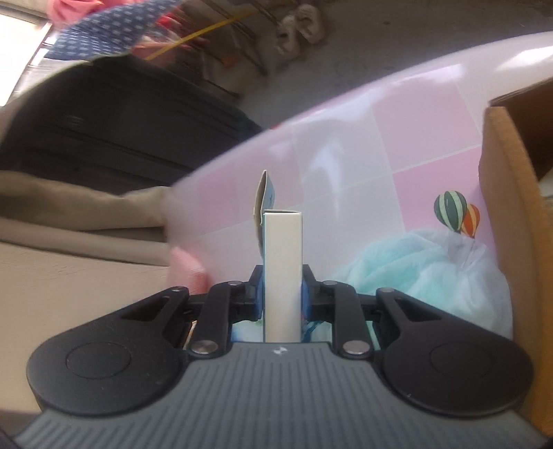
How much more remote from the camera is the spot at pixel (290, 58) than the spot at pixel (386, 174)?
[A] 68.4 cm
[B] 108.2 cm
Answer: A
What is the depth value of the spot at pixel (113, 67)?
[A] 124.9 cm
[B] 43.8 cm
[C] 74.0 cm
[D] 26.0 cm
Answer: B
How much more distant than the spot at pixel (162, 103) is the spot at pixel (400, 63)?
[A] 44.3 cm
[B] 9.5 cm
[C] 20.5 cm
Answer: B
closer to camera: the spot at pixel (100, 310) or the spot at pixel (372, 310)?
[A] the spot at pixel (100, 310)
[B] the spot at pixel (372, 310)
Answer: B
